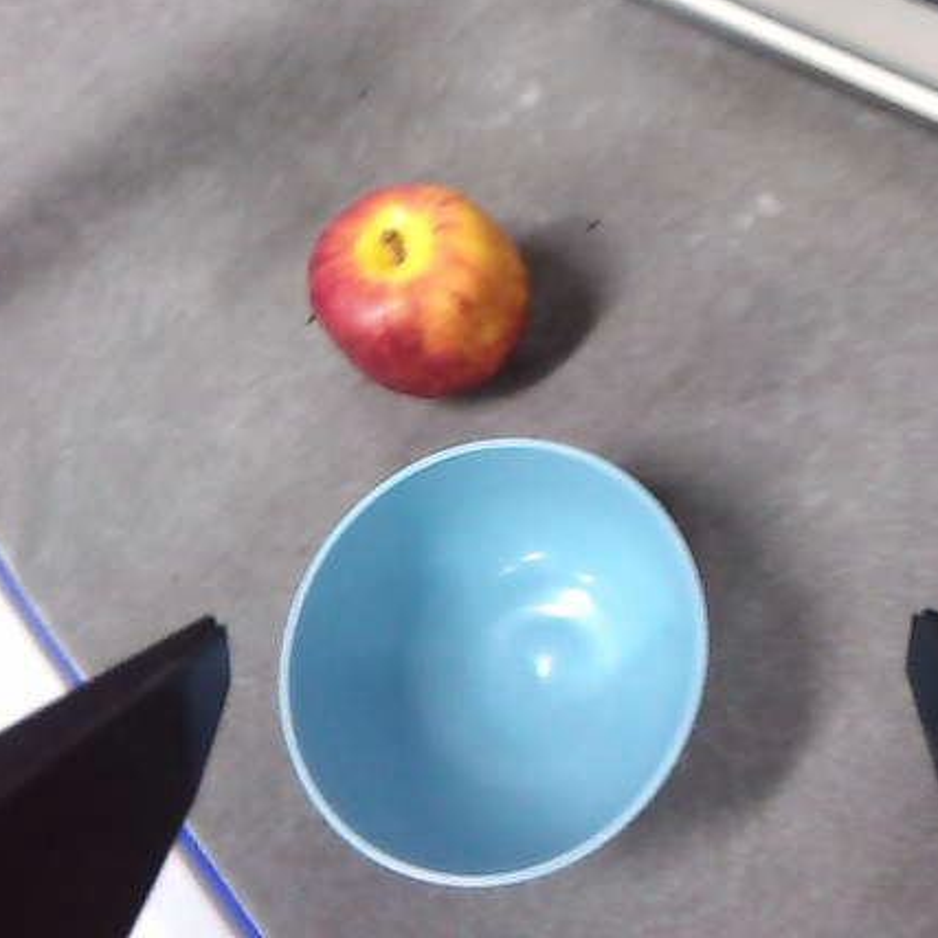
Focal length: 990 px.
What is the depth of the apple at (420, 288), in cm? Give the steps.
True span ≈ 7.7 cm
Edges: (342, 210), (499, 367)
Span in the image = √((499 − 342)² + (367 − 210)²) = 222 px
Depth = focal length × true span ÷ span in the image = 990 × 7.7 ÷ 222 = 34.3 cm
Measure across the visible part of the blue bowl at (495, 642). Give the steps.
True span ≈ 12.0 cm
Edges: (493, 440), (493, 884)
Span in the image = 884 − 440 = 444 px
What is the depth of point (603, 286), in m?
0.38
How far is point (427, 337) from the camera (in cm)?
33.0
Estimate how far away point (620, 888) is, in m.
0.28
